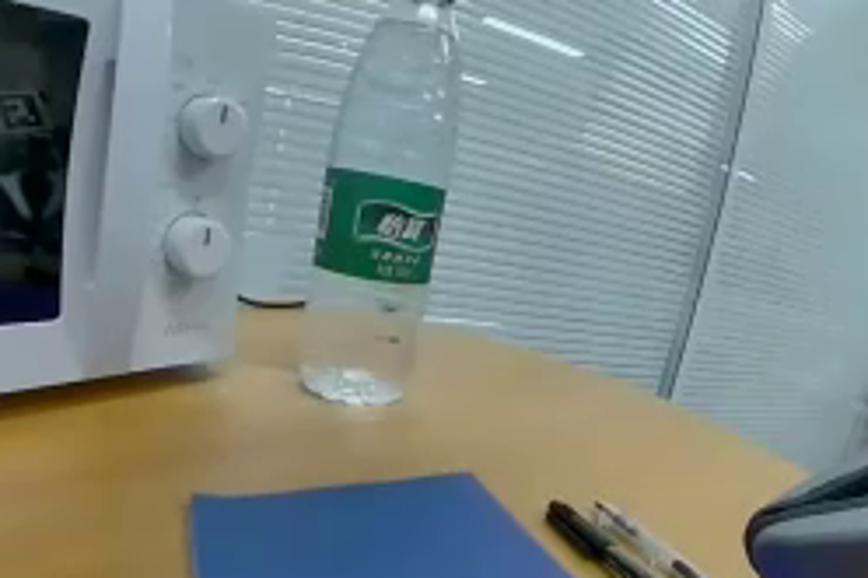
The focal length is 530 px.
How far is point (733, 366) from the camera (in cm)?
128.0
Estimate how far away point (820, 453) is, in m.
1.591
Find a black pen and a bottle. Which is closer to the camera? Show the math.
Black pen: pixel (568, 520), depth ≈ 26.1 cm
Bottle: pixel (390, 173), depth ≈ 33.4 cm
Compare the depths: 26.1 < 33.4
Answer: black pen
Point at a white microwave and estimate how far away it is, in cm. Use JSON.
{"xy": [47, 134], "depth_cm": 21.2}
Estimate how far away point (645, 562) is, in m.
0.249
